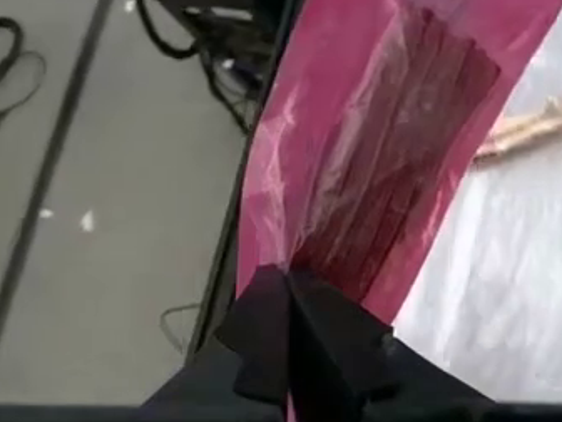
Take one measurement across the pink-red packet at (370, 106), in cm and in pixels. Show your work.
Physical size ≈ 4.3 cm
Edge pixels: (283, 58), (468, 160)
Apparent size = sqrt((468 - 283)^2 + (160 - 58)^2) = 211 px
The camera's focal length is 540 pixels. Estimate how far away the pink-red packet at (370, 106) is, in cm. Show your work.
Depth = focal length * physical size / apparent size = 540 * 4.3 / 211 = 11.0 cm
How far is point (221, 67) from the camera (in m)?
1.119
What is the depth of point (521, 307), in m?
0.332
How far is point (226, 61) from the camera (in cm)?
110.0
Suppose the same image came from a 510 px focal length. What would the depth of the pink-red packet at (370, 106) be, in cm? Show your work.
Depth = focal length * physical size / apparent size = 510 * 4.3 / 211 = 10.4 cm
